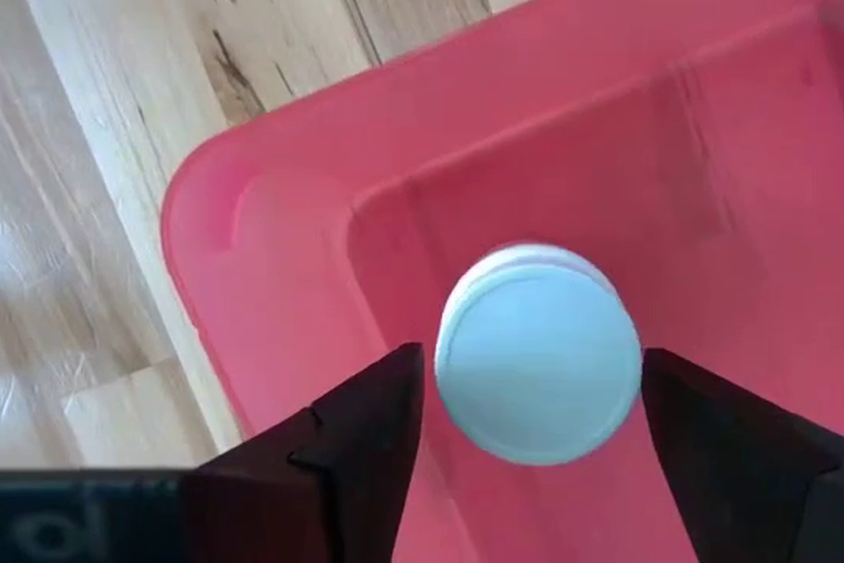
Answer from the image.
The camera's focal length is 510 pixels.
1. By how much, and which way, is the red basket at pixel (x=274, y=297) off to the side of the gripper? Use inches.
left by 2.6 inches
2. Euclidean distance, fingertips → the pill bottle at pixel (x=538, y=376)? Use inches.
about 1.0 inches
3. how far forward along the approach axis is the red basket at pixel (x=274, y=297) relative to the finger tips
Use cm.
about 1.9 centimetres
